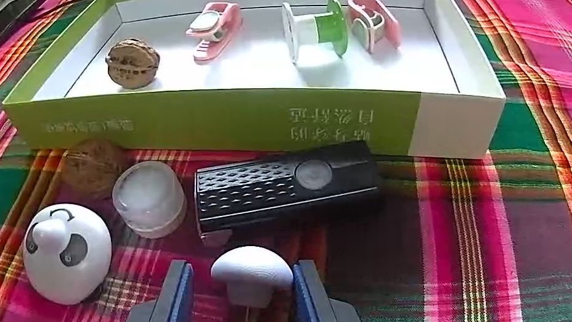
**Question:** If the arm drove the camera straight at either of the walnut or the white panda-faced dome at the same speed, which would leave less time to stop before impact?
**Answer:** the white panda-faced dome

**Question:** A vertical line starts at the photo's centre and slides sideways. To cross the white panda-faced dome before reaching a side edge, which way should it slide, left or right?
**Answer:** left

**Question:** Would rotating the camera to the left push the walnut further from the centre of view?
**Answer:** no

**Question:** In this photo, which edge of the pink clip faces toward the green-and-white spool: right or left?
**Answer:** right

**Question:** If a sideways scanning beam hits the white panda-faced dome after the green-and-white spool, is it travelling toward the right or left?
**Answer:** left

